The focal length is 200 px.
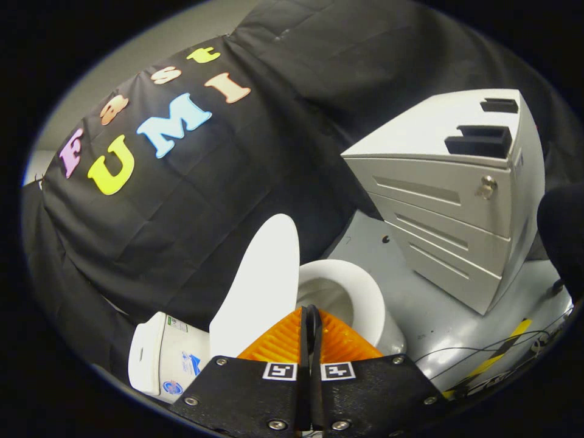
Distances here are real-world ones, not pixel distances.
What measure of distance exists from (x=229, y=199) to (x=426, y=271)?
930 mm

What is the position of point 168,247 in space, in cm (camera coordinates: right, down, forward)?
(-65.1, 15.8, 88.8)

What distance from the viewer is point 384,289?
2.149 ft

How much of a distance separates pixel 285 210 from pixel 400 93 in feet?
2.916

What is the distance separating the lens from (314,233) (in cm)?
119.4

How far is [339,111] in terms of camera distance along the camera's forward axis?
86.9 cm

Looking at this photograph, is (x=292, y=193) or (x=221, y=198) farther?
(x=292, y=193)

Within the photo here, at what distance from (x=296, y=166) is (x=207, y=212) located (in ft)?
1.854

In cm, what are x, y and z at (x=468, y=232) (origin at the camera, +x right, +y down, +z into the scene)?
(27.6, 2.0, 22.3)

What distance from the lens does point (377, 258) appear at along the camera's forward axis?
0.810 m

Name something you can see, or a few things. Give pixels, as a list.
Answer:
- tank (162, 359)
- open bowl (349, 291)

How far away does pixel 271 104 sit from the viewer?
100.7 centimetres

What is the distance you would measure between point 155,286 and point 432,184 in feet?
4.130

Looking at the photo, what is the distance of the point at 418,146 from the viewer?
239mm

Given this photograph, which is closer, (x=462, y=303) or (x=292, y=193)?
(x=462, y=303)

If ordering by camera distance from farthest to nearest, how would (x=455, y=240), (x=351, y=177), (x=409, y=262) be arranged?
(x=351, y=177) → (x=409, y=262) → (x=455, y=240)

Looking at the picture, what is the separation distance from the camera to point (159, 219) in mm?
864

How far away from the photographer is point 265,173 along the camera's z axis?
3.405 feet
